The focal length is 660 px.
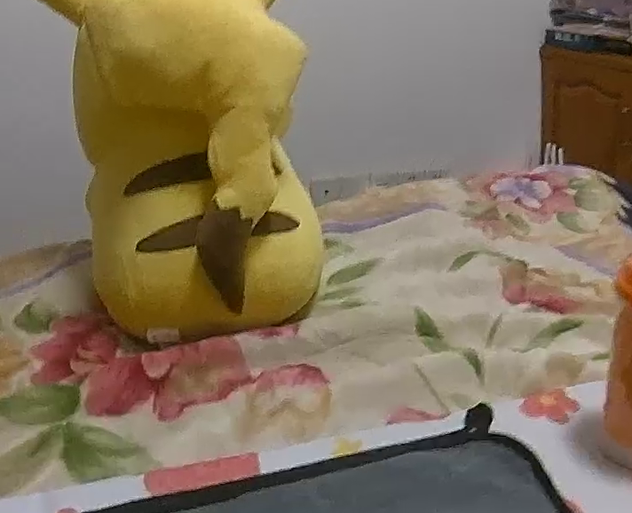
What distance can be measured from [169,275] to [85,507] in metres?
0.25

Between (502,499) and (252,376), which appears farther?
(252,376)

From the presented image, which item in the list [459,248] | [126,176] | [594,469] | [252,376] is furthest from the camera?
[459,248]

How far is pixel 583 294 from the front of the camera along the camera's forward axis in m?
0.72

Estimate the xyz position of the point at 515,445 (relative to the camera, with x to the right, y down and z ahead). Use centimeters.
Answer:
(13.3, 11.7, 40.7)

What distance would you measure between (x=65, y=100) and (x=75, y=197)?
23.7 cm

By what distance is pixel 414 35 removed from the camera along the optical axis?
5.609 feet

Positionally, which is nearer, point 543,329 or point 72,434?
point 72,434

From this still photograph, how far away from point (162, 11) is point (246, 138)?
13.1cm

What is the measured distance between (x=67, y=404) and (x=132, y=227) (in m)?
0.17

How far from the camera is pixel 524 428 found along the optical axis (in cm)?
44.9

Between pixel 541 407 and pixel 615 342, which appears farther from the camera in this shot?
pixel 541 407

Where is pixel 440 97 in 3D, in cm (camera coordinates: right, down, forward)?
(35.2, -45.1, 179.2)

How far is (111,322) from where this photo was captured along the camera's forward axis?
656mm

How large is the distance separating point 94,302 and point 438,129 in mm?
1339

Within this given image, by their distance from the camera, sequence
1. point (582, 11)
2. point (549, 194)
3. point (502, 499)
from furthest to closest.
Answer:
point (582, 11) > point (549, 194) > point (502, 499)

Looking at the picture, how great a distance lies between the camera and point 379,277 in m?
0.74

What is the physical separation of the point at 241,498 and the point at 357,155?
1.46 metres

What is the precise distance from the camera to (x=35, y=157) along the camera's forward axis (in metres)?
1.44

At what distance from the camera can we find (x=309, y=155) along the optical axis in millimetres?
1710

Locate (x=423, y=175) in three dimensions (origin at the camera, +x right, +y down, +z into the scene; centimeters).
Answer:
(30.5, -23.5, 184.7)

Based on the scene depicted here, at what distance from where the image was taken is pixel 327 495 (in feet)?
1.21

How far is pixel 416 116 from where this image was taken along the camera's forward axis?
178.3cm
